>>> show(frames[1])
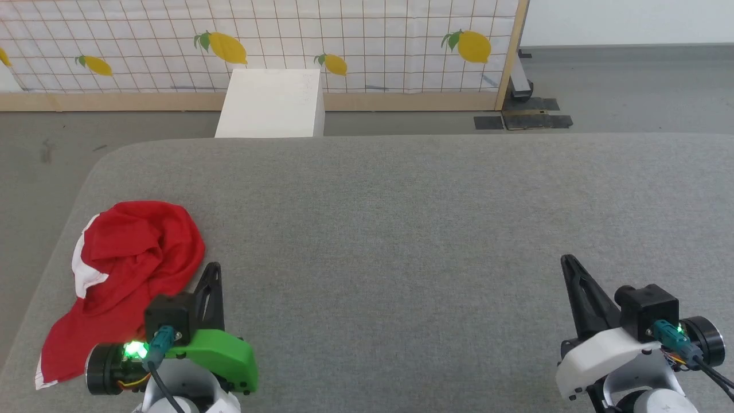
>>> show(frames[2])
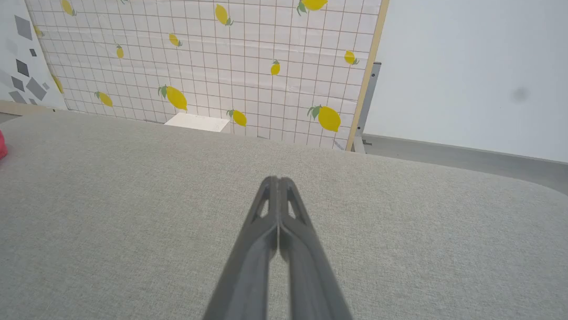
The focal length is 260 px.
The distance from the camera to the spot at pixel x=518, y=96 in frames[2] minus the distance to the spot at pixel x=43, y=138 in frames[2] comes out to 523 millimetres.
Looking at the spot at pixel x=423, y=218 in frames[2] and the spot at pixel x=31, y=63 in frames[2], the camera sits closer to the spot at pixel x=423, y=218 in frames[2].
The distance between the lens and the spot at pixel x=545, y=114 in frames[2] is 943 millimetres.
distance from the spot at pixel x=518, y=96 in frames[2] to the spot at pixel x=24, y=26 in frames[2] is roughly 1871 millimetres
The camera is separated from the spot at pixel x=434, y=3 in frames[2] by 828 millimetres.
